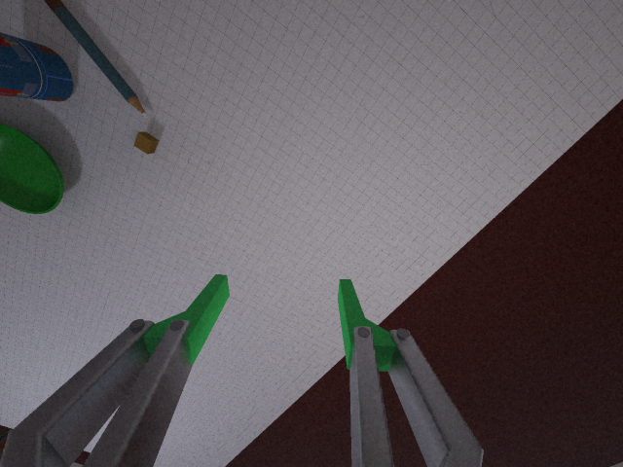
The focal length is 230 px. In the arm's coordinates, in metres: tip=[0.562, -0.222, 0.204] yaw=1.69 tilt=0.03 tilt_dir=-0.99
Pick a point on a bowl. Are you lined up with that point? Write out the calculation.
Bowl: at (27, 173)
Where the gripper would land: (305, 194)
Error right in the image ≈ -0.369 m
Error up in the image ≈ 0.011 m
Image right, in the arm's axes = (cos(yaw), sin(yaw)) = (cos(1.69), sin(1.69)) = (-0.119, 0.993)
Image up, in the arm's axes = (-sin(yaw), cos(yaw)) = (-0.993, -0.119)
Move = error right × image right + error up × image up = -0.369 × (-0.119, 0.993) + 0.011 × (-0.993, -0.119) = (0.033, -0.368) m
New position = tip + move = (0.562, -0.222) + (0.033, -0.368) = (0.595, -0.590) m
Length of the move = √(0.033² + (-0.368)²) = 0.369 m
Lined up (within 0.02 m)? 0.369 ≥ 0.02, so no
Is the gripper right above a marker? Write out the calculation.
Marker: at (94, 53)
Where the gripper would land: (305, 194)
Error right in the image ≈ -0.223 m
Error up in the image ≈ 0.142 m
Image right, in the arm's axes = (cos(yaw), sin(yaw)) = (cos(1.69), sin(1.69)) = (-0.119, 0.993)
Image up, in the arm's axes = (-sin(yaw), cos(yaw)) = (-0.993, -0.119)
Move = error right × image right + error up × image up = -0.223 × (-0.119, 0.993) + 0.142 × (-0.993, -0.119) = (-0.114, -0.238) m
New position = tip + move = (0.562, -0.222) + (-0.114, -0.238) = (0.448, -0.460) m
Length of the move = √((-0.114)² + (-0.238)²) = 0.264 m
Lined up (within 0.02 m)? 0.264 ≥ 0.02, so no
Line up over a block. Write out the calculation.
Block: at (146, 142)
Where the gripper would land: (305, 194)
Error right in the image ≈ -0.190 m
Error up in the image ≈ 0.057 m
Image right, in the arm's axes = (cos(yaw), sin(yaw)) = (cos(1.69), sin(1.69)) = (-0.119, 0.993)
Image up, in the arm's axes = (-sin(yaw), cos(yaw)) = (-0.993, -0.119)
Move = error right × image right + error up × image up = -0.190 × (-0.119, 0.993) + 0.057 × (-0.993, -0.119) = (-0.034, -0.195) m
New position = tip + move = (0.562, -0.222) + (-0.034, -0.195) = (0.528, -0.417) m
Length of the move = √((-0.034)² + (-0.195)²) = 0.198 m
Lined up to begin with (within 0.02 m)? 0.198 ≥ 0.02, so no
